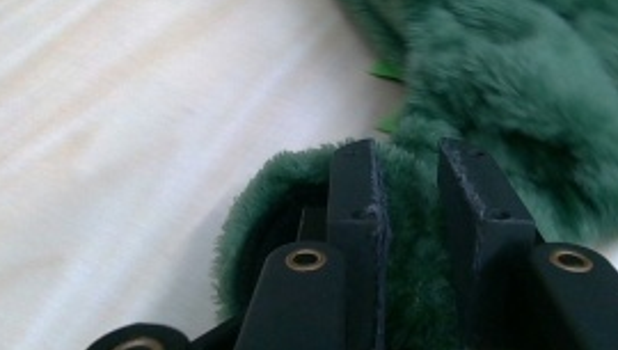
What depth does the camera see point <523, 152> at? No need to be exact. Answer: Roughly 109 millimeters
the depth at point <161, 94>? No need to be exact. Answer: Roughly 157 millimeters
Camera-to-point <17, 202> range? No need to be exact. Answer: Roughly 146 millimeters
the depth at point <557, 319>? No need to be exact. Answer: Roughly 57 millimeters
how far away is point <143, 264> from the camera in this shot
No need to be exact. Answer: Roughly 139 millimeters
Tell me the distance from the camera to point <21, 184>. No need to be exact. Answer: Roughly 147 millimeters
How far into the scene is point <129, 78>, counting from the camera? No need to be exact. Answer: Roughly 159 millimeters
